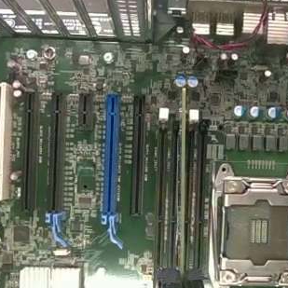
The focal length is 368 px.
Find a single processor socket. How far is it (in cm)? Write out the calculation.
Position in the image: (257, 228)
Edges: (260, 284), (262, 177)
Apparent size = √((262 − 260)² + (284 − 177)²) = 107 px
Physical size ≈ 8.3 cm
Depth = focal length × physical size ÷ apparent size = 368 × 8.3 ÷ 107 = 28.5 cm
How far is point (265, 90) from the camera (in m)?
0.288
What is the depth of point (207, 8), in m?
0.263
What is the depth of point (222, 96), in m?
0.286
